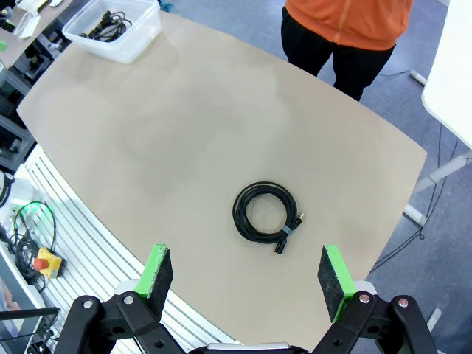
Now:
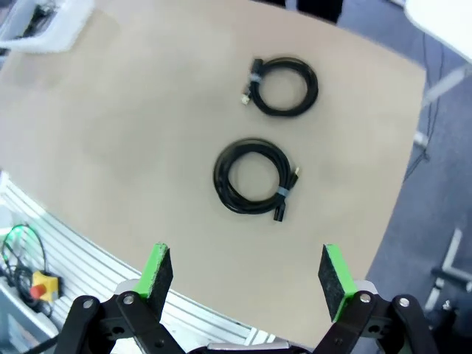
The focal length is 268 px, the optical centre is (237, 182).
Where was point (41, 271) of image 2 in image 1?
[47, 249]
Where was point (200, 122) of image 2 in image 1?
[232, 159]
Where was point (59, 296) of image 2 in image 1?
[57, 275]
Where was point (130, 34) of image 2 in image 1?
[189, 68]
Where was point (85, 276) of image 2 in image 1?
[88, 265]
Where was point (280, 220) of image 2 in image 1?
[280, 253]
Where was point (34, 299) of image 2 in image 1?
[30, 272]
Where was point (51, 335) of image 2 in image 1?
[37, 307]
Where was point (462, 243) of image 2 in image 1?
[439, 321]
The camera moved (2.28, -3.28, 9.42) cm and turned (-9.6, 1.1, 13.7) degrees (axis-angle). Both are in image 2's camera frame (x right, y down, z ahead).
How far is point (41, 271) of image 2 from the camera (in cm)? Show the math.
Same point in image 1: (47, 249)
Lens distortion: too large to triangulate
Depth ≈ 63.2 cm
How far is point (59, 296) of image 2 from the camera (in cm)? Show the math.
Same point in image 1: (57, 275)
Lens distortion: too large to triangulate
Depth ≈ 64.4 cm
